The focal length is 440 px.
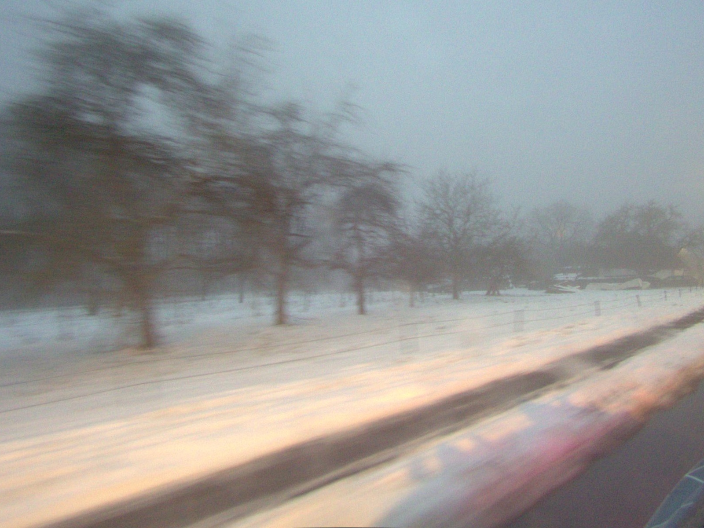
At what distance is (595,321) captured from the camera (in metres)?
9.36

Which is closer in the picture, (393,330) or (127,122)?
(127,122)

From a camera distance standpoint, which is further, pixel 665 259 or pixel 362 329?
pixel 665 259

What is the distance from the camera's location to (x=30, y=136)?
8.75m

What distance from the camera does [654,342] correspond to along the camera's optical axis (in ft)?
25.5

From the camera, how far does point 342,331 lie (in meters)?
12.2

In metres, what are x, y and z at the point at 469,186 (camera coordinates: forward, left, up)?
(29.88, -8.05, 5.12)

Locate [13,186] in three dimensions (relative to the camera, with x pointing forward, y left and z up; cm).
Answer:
(978, 764, 168)

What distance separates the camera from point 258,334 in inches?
476

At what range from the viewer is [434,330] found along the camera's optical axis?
10.4m

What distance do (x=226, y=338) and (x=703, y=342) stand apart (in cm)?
1034

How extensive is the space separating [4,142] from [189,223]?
10.9ft

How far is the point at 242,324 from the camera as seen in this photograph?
15481mm

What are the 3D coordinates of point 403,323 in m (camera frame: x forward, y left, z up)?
(14.10, -1.65, -1.83)

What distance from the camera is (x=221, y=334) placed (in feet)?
40.5

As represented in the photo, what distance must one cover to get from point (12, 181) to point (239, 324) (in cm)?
774

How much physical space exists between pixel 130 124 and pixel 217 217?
904 centimetres

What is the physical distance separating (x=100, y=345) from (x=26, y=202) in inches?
156

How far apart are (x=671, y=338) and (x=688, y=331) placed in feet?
2.53

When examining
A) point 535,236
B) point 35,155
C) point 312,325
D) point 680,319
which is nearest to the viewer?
point 35,155

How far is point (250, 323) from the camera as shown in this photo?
1581cm

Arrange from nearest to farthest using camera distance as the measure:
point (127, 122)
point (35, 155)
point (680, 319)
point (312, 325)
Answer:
point (127, 122)
point (35, 155)
point (680, 319)
point (312, 325)

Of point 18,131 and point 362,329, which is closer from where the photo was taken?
point 18,131
